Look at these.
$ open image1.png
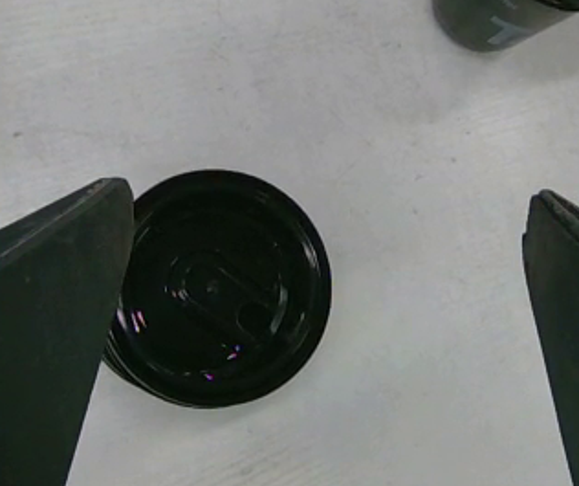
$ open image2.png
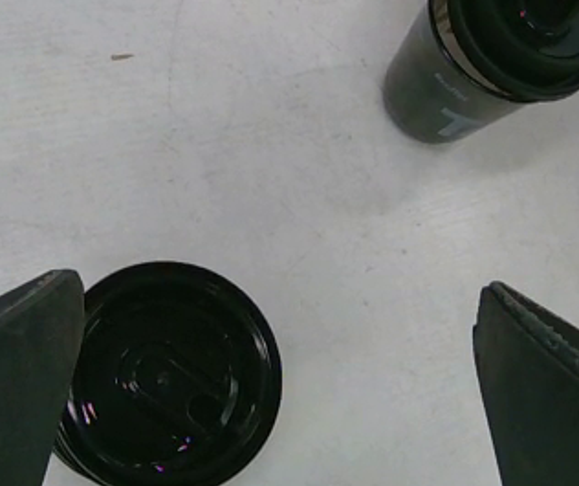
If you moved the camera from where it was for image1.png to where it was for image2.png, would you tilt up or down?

up

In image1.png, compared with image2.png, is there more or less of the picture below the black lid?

more

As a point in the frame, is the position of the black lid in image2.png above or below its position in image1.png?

below

